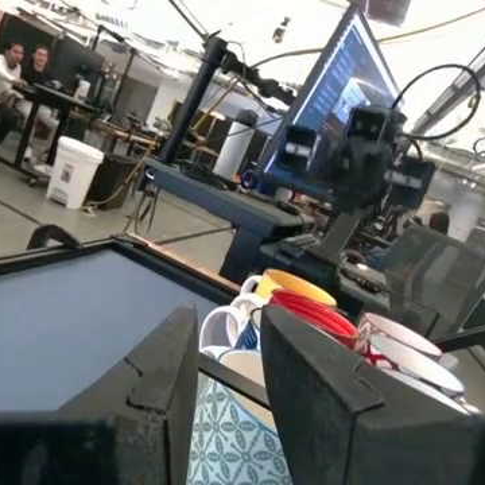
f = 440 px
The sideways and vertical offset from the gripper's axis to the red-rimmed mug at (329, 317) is 0.123 metres to the right and 0.154 metres down.
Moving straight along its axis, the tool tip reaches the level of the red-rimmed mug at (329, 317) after 0.278 metres.
